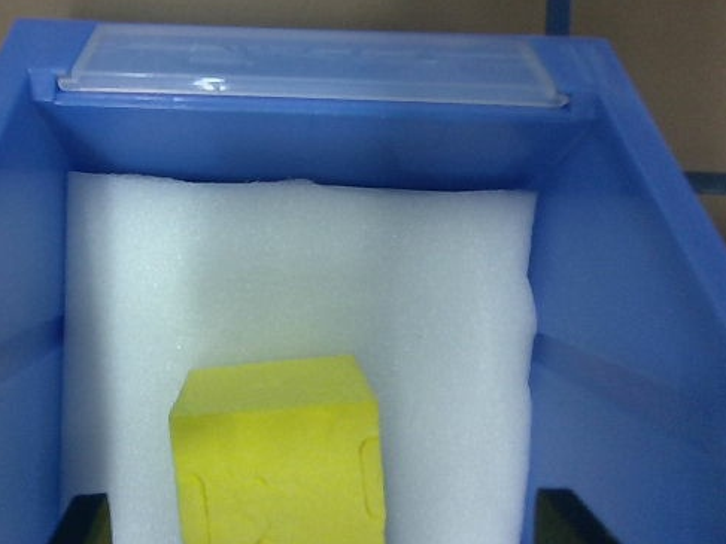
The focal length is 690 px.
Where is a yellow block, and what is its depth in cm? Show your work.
Location: (278, 453)
Edges: (179, 499), (382, 484)
Apparent size = √((382 - 179)² + (499 - 484)²) = 204 px
True size ≈ 5.7 cm
Depth = focal length × true size / apparent size = 690 × 5.7 / 204 = 19.3 cm
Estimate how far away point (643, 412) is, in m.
0.186
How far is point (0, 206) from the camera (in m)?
0.196
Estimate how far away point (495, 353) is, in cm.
25.4
